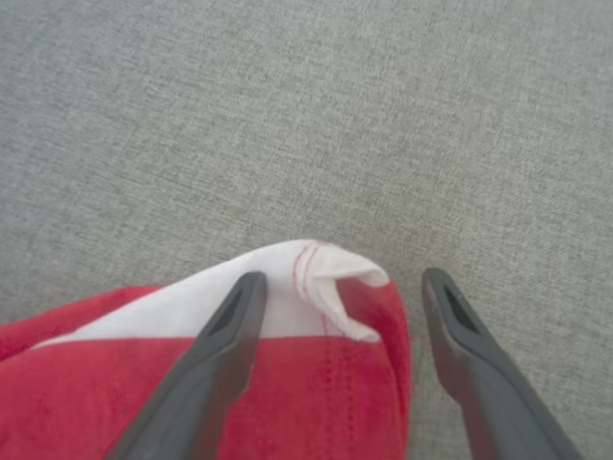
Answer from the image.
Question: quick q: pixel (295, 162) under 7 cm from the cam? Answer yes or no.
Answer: No.

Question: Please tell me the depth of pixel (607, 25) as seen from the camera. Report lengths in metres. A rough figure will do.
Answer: 0.15

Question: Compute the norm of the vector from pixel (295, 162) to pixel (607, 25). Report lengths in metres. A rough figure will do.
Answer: 0.14

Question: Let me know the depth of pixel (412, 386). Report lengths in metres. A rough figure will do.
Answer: 0.10

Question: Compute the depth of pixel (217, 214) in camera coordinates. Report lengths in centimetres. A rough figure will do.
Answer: 12

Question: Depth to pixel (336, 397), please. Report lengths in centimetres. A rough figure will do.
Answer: 10

